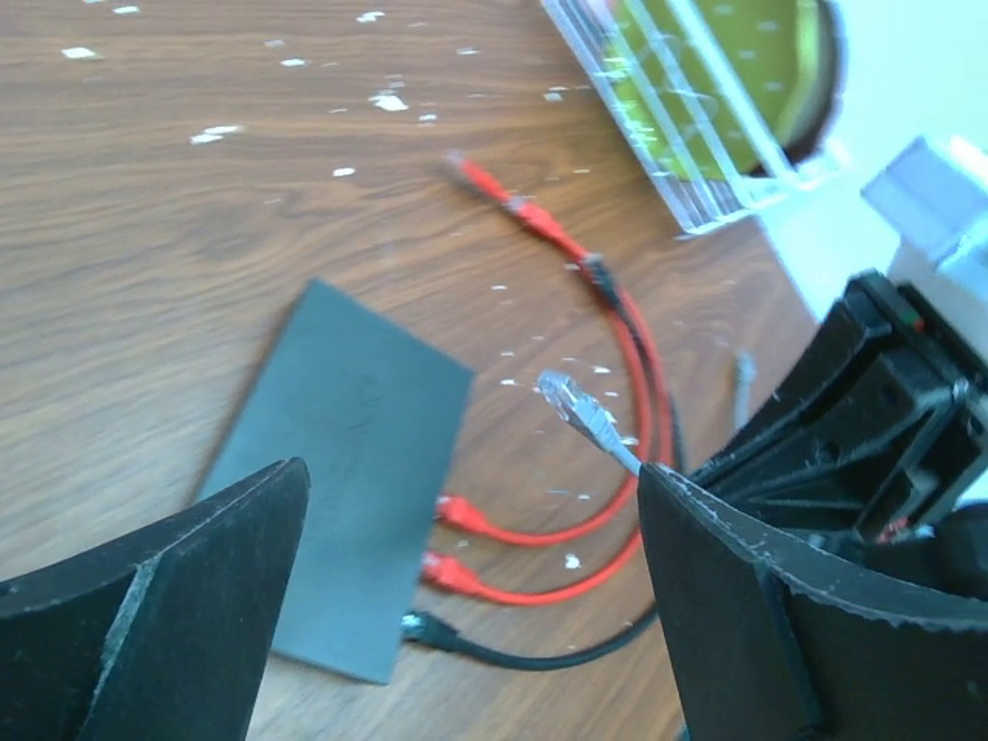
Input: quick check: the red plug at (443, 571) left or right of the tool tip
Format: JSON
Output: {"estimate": "left"}
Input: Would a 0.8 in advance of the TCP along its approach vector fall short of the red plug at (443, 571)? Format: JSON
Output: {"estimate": true}
